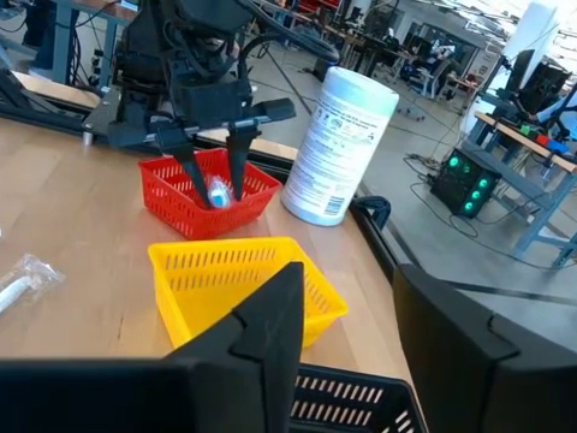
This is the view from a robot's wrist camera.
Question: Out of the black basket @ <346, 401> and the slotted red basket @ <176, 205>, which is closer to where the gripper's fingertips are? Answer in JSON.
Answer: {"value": "black basket"}

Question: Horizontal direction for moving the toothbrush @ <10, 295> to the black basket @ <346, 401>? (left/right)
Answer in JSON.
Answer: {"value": "right"}

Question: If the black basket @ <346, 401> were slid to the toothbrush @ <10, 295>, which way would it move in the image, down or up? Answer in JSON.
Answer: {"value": "up"}

